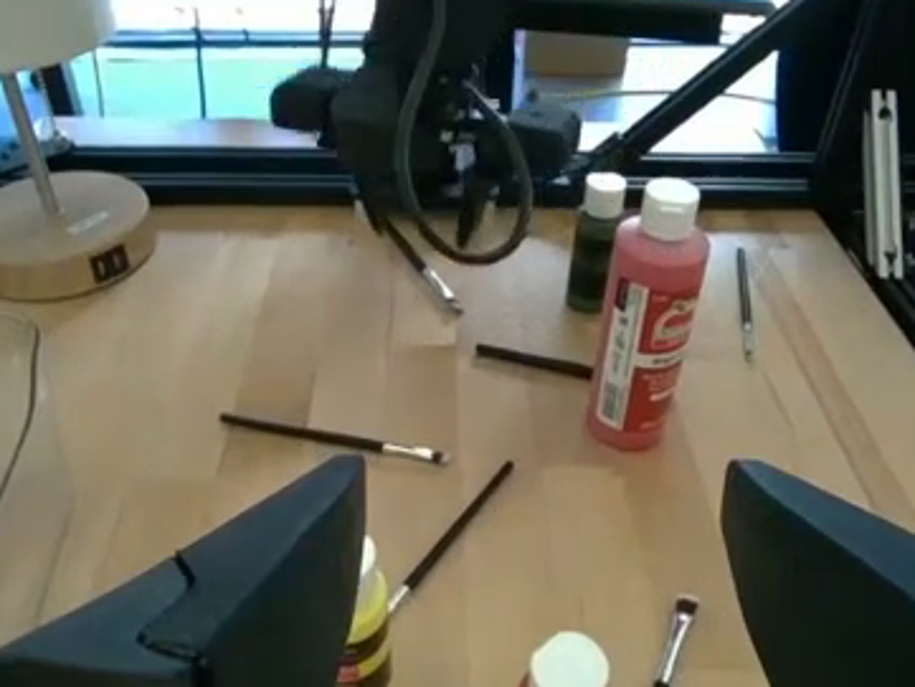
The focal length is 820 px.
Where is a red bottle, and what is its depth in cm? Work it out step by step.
Pixel: (655, 325)
Endpoints: (605, 306), (692, 322)
Apparent size = √((692 − 605)² + (322 − 306)²) = 88 px
True size ≈ 4.7 cm
Distance from the camera = focal length × true size ÷ apparent size = 820 × 4.7 ÷ 88 = 43.8 cm
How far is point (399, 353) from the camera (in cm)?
56.1
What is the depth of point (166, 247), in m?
0.66
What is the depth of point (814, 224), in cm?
71.5
